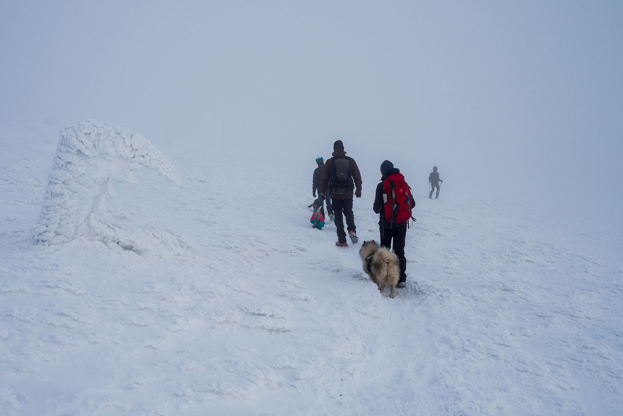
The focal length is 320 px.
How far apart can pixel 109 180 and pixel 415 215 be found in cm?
1056

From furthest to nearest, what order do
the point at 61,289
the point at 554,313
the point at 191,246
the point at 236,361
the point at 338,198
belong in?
the point at 338,198
the point at 191,246
the point at 554,313
the point at 61,289
the point at 236,361

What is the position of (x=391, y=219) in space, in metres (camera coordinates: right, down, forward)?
(1.50, 0.23, 6.12)

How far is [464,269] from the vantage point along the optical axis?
720cm

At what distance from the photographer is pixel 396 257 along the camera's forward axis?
5716 millimetres

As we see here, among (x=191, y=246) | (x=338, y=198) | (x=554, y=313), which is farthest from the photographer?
(x=338, y=198)

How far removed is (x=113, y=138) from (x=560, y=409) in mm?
7364

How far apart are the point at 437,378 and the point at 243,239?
209 inches

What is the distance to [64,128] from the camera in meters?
5.71

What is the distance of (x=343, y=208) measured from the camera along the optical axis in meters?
8.17

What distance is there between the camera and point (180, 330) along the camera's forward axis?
3.85 m

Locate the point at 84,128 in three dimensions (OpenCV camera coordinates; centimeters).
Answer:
(-404, -140, 567)

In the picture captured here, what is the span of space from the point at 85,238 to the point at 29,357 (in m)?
2.94

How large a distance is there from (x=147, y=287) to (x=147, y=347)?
1258mm

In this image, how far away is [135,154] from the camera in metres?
6.15

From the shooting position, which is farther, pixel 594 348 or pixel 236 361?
pixel 594 348

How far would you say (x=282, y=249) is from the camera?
299 inches

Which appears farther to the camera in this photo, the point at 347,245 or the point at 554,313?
the point at 347,245

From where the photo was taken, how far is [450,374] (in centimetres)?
372

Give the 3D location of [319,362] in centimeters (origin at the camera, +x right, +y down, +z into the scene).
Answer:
(9, 177, 369)

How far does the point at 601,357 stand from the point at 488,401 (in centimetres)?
187

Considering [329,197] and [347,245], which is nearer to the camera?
[347,245]

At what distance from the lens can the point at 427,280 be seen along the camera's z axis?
6.50 meters
